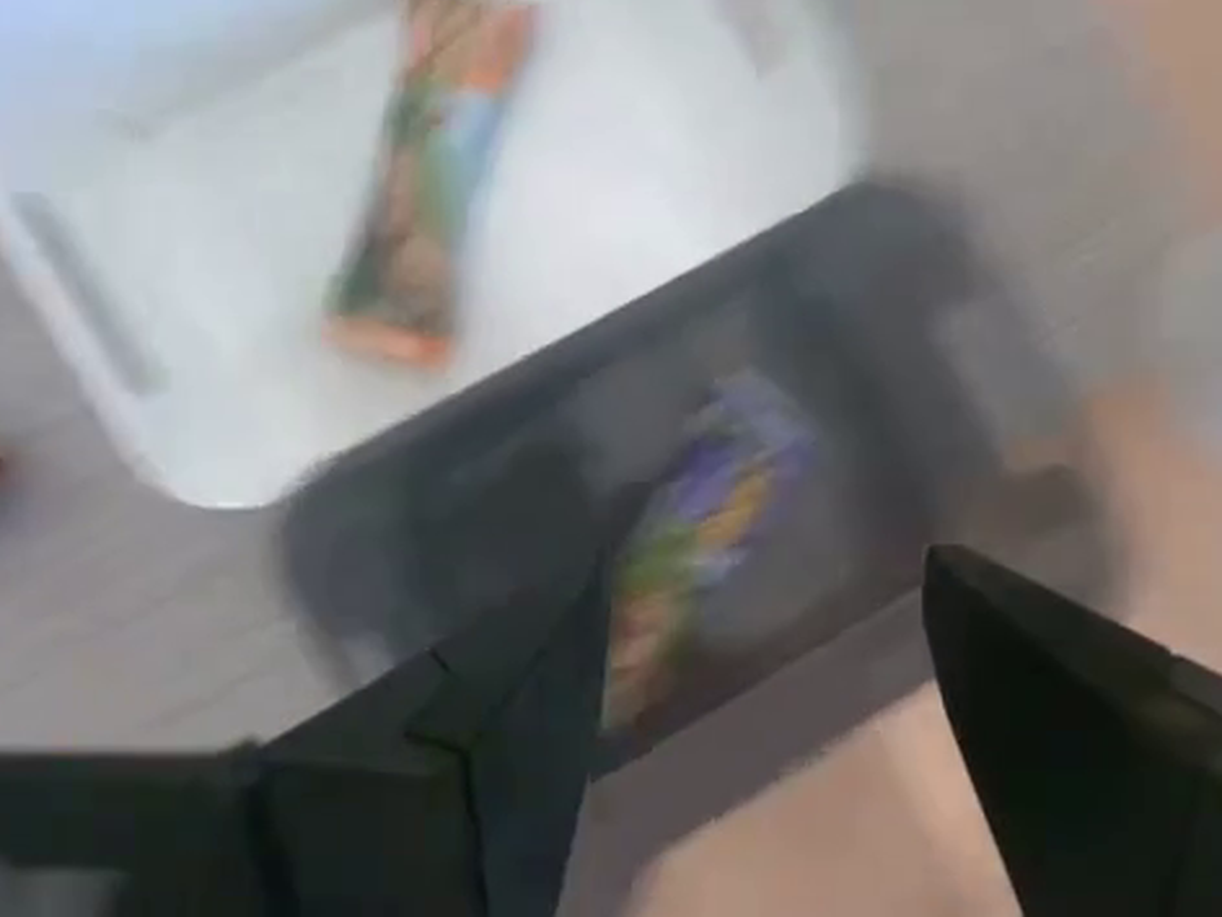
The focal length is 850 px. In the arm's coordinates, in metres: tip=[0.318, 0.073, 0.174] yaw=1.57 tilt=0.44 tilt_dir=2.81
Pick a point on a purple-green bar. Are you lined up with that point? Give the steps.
Purple-green bar: pixel (713, 514)
Spot straight below the gripper: (623, 539)
Offset right in the image ≈ 0.027 m
Offset up in the image ≈ 0.008 m
Image right, in the arm's axes = (cos(yaw), sin(yaw)) = (cos(1.57), sin(1.57)) = (0.001, 1.000)
Image up, in the arm's axes = (-sin(yaw), cos(yaw)) = (-1.000, 0.001)
Move = offset right × image right + offset up × image up = 0.027 × (0.001, 1.000) + 0.008 × (-1.000, 0.001) = (-0.008, 0.027) m
Goal = tip + move = (0.318, 0.073) + (-0.008, 0.027) = (0.310, 0.100) m
Distance to move = √((-0.008)² + 0.027²) = 0.028 m
Lined up (within 0.02 m)? 0.028 ≥ 0.02, so no
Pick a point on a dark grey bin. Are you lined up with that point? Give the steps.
Dark grey bin: pixel (884, 322)
Spot straight below the gripper: (623, 539)
Offset right in the image ≈ 0.086 m
Offset up in the image ≈ 0.071 m
Image right, in the arm's axes = (cos(yaw), sin(yaw)) = (cos(1.57), sin(1.57)) = (0.001, 1.000)
Image up, in the arm's axes = (-sin(yaw), cos(yaw)) = (-1.000, 0.001)
Move = offset right × image right + offset up × image up = 0.086 × (0.001, 1.000) + 0.071 × (-1.000, 0.001) = (-0.071, 0.086) m
Goal = tip + move = (0.318, 0.073) + (-0.071, 0.086) = (0.247, 0.159) m
Distance to move = √((-0.071)² + 0.086²) = 0.112 m
Lined up (within 0.02 m)? 0.112 ≥ 0.02, so no
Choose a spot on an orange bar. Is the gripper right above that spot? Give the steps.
Orange bar: pixel (438, 164)
Spot straight below the gripper: (623, 539)
Offset right in the image ≈ -0.058 m
Offset up in the image ≈ 0.113 m
Image right, in the arm's axes = (cos(yaw), sin(yaw)) = (cos(1.57), sin(1.57)) = (0.001, 1.000)
Image up, in the arm's axes = (-sin(yaw), cos(yaw)) = (-1.000, 0.001)
Move = offset right × image right + offset up × image up = -0.058 × (0.001, 1.000) + 0.113 × (-1.000, 0.001) = (-0.113, -0.058) m
Goal = tip + move = (0.318, 0.073) + (-0.113, -0.058) = (0.205, 0.015) m
Distance to move = √((-0.113)² + (-0.058)²) = 0.127 m
Lined up (within 0.02 m)? 0.127 ≥ 0.02, so no
